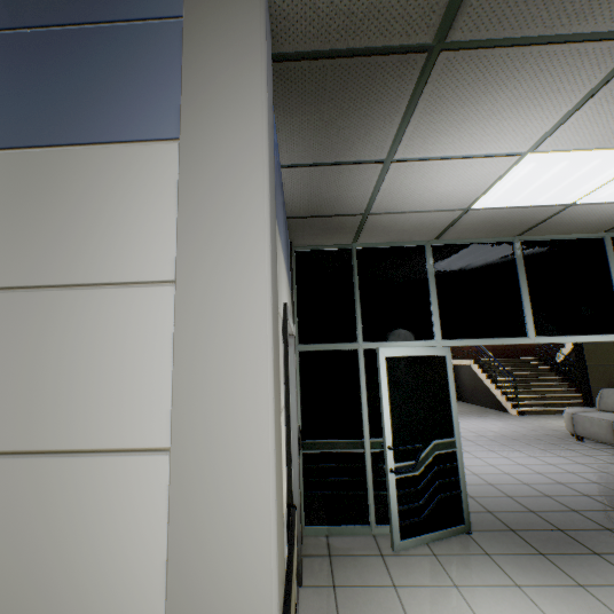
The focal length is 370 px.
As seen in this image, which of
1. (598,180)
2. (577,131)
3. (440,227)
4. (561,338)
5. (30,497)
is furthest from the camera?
(561,338)

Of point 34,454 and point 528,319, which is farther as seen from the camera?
point 528,319

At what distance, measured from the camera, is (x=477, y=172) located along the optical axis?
2960 mm

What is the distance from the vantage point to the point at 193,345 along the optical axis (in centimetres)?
108

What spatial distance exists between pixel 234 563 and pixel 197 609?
146mm

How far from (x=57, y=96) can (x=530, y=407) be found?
14.5 m

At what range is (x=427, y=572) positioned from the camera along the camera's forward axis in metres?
3.43

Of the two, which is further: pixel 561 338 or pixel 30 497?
pixel 561 338

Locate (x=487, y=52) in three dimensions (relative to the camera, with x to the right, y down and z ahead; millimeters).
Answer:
(866, -1236, 1769)

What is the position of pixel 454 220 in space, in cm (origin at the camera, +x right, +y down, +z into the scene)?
(158, -95, 403)

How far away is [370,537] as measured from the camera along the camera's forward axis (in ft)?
13.3

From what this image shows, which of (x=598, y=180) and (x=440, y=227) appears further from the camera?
(x=440, y=227)

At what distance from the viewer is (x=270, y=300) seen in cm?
111

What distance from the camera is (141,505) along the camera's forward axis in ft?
3.41

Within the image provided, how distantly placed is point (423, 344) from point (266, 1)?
381 centimetres

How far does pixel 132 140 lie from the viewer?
3.95ft

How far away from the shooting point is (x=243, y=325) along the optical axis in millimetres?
1091

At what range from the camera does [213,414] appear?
1.05m

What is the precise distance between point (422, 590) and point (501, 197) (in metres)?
3.44

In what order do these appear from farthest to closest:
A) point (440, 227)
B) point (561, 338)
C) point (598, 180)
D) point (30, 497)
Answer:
point (561, 338), point (440, 227), point (598, 180), point (30, 497)

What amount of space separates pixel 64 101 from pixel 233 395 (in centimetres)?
120

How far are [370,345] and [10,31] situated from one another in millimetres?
3960

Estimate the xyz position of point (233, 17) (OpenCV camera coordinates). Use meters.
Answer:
(-0.27, -1.04, 1.25)
